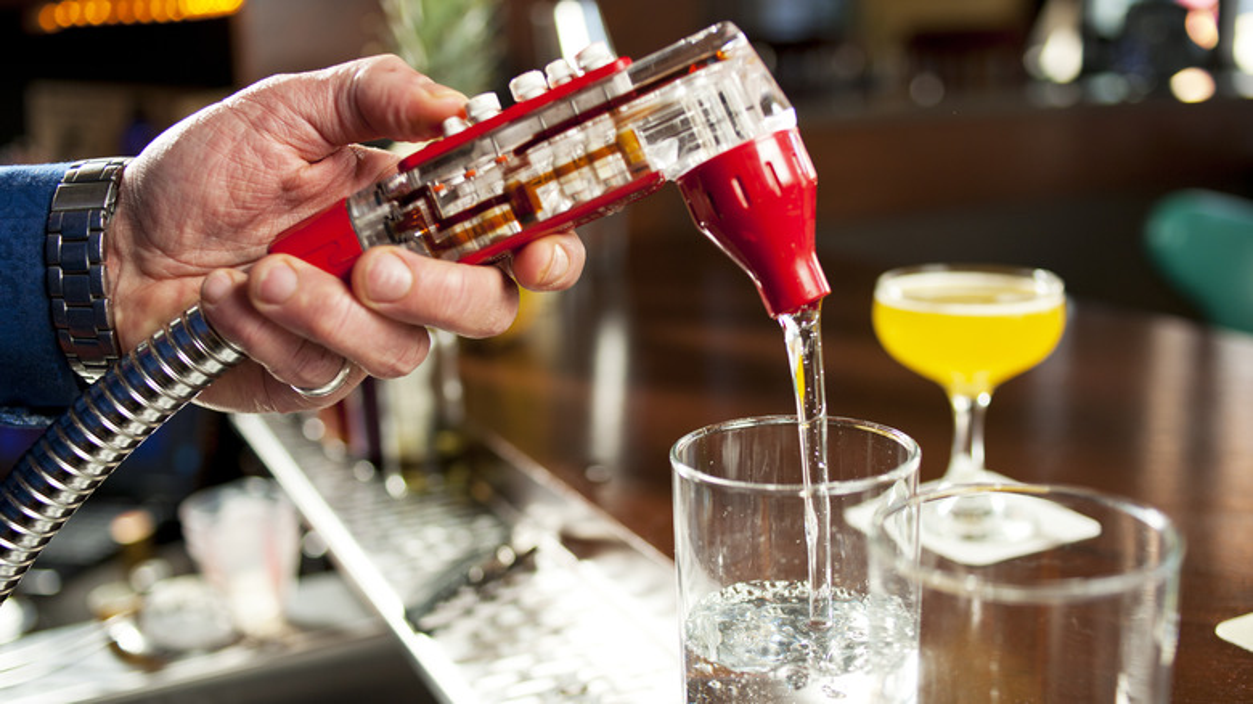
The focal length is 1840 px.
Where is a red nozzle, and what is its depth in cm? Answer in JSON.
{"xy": [763, 216], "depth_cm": 54.3}
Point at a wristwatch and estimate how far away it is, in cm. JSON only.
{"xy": [82, 264], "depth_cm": 65.6}
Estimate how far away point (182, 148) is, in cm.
67.4
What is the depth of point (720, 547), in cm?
51.8
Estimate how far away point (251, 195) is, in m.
0.688
